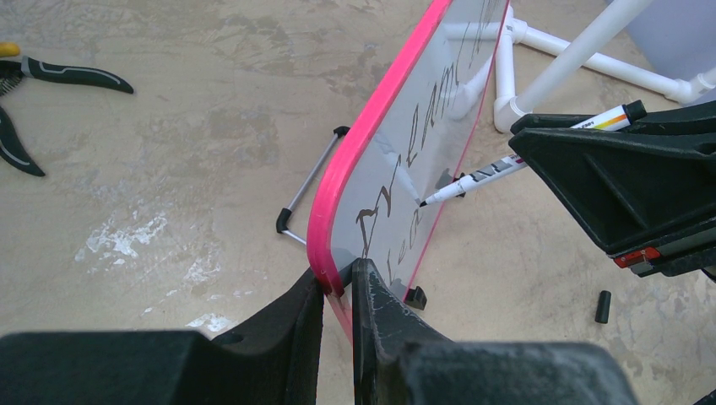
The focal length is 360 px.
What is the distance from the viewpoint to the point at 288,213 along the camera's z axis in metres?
0.38

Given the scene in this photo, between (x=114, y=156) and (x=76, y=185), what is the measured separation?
43 millimetres

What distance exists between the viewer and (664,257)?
0.18 m

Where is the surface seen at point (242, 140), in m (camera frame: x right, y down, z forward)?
(-0.135, -0.073, 0.403)

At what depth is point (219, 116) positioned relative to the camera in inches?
16.06

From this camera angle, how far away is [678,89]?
61.5 cm

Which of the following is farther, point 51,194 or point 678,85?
point 678,85

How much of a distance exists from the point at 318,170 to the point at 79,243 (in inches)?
9.28

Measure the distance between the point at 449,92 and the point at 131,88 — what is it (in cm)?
35.3

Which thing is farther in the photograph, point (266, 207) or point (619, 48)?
point (619, 48)

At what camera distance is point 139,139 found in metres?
0.38

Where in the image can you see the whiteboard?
(404,143)

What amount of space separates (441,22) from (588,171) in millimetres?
110

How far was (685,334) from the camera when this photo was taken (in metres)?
0.45

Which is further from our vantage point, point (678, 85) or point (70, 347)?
point (678, 85)

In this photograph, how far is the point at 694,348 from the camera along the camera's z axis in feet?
1.47

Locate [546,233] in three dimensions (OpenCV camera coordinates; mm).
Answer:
(232, 35, 458)

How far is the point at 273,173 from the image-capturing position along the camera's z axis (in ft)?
1.30
